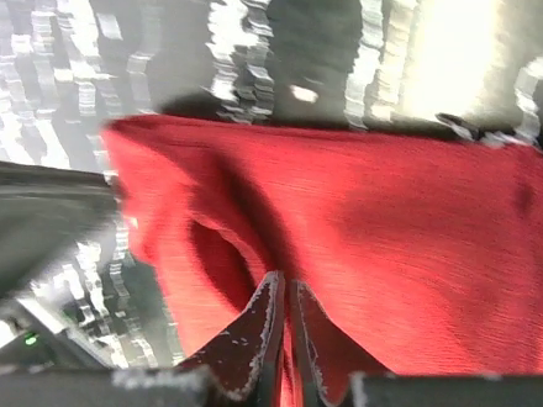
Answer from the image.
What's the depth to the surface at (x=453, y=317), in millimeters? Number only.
138
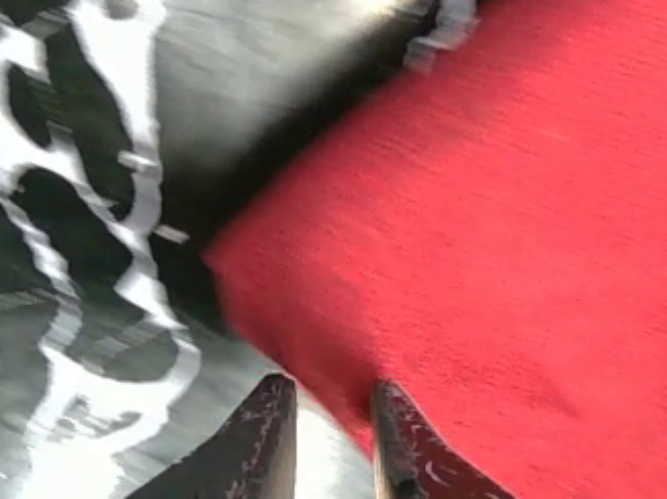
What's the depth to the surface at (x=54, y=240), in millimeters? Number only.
127
